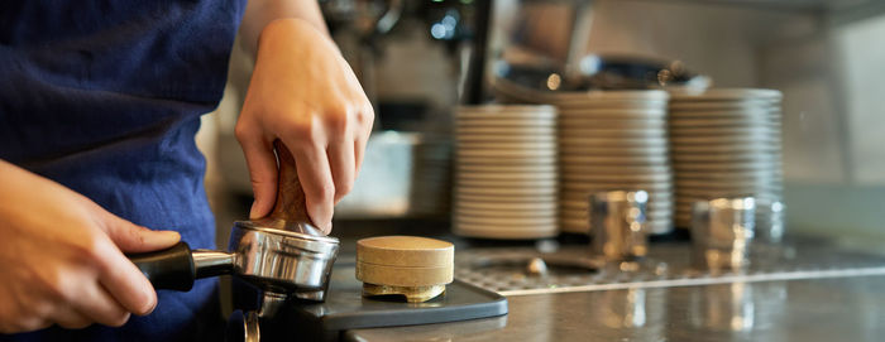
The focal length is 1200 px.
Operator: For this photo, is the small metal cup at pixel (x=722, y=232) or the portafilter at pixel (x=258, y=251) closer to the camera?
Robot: the portafilter
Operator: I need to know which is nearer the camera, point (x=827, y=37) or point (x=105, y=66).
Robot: point (x=105, y=66)
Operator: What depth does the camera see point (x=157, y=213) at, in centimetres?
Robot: 78.3 cm
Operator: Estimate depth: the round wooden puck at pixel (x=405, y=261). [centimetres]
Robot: 76.5 cm
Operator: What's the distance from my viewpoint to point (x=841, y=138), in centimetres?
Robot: 135.4 cm
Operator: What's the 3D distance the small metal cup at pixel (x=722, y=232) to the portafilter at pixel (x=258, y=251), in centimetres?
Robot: 48.2 cm
